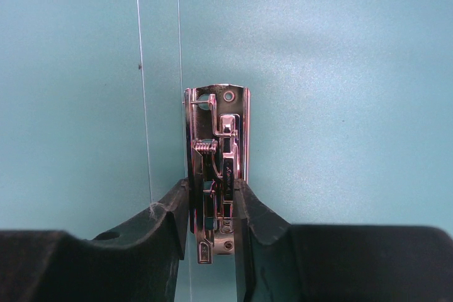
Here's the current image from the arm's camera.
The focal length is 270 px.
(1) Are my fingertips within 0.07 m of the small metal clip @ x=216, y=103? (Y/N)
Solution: Y
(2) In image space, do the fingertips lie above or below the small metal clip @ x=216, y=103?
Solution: below
